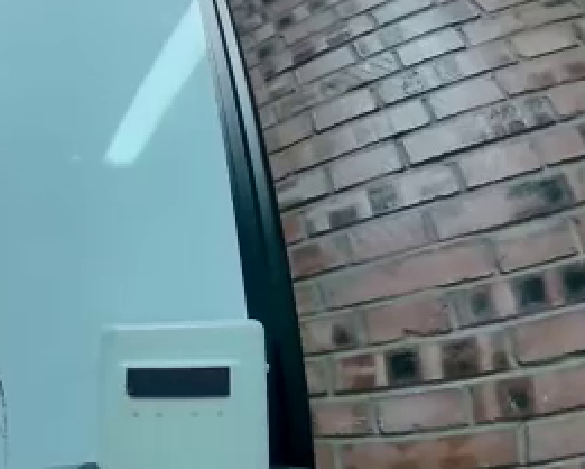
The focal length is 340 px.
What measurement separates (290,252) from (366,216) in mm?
134

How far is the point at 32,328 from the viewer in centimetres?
11.2

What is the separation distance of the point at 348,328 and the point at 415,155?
0.286 m

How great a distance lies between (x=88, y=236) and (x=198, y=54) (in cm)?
13.3

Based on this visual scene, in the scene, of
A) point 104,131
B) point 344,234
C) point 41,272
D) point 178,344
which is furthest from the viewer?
point 344,234

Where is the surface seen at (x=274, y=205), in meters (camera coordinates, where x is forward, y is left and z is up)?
(0.158, 0.008, 0.013)

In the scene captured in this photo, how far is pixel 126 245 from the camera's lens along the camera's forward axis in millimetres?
136

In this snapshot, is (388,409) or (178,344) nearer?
(178,344)

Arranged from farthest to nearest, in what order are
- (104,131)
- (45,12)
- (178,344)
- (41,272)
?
(45,12)
(104,131)
(41,272)
(178,344)

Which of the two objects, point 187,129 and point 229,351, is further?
point 187,129

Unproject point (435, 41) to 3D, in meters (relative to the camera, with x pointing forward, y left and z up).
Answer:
(0.601, -0.267, 0.345)

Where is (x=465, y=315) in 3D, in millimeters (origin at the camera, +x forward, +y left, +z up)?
(451, -236, -99)

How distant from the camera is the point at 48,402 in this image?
3.96 inches

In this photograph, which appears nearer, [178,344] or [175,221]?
[178,344]

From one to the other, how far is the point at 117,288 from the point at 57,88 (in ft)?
0.458

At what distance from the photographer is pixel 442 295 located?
0.470 metres

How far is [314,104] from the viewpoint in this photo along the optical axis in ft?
2.154

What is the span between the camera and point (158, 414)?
0.080 meters

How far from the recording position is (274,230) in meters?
0.152

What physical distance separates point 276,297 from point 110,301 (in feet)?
0.230

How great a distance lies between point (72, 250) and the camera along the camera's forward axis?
0.428 feet

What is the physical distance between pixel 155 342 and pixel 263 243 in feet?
0.233

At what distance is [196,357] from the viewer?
0.088m
